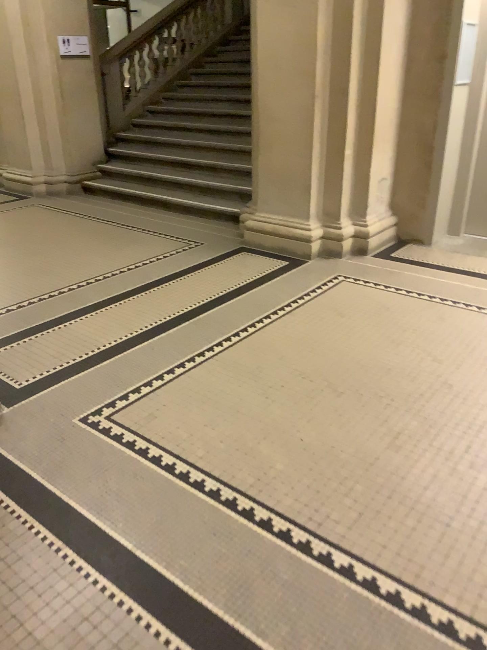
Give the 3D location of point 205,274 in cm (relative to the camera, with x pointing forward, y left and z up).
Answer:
(420, 29, 34)

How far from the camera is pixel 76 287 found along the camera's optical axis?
3.99m

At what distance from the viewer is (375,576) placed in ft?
5.52

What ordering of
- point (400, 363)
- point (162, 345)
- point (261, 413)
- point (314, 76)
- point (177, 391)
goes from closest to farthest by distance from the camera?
point (261, 413)
point (177, 391)
point (400, 363)
point (162, 345)
point (314, 76)

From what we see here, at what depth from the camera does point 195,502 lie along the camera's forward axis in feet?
6.56

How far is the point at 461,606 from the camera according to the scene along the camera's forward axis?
159 centimetres

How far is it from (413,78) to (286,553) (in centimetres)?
390

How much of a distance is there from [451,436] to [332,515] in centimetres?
74

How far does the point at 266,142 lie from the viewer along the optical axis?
4504 millimetres

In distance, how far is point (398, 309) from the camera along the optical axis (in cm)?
355

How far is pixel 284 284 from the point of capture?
3.97 meters

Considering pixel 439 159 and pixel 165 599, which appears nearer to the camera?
pixel 165 599

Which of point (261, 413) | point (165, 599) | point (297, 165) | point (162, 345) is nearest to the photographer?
point (165, 599)

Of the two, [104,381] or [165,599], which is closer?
[165,599]

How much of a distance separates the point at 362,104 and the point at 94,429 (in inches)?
127

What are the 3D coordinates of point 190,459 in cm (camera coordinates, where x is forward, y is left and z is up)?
(222, 22, -58)

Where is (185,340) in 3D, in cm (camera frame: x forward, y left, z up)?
(318, 34, -13)

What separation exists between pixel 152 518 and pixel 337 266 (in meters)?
2.84

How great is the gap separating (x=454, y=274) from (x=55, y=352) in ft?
9.70

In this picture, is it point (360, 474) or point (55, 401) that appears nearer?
point (360, 474)

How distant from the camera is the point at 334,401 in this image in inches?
102

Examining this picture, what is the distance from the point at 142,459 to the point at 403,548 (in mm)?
1060

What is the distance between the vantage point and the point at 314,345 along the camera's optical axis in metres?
3.10
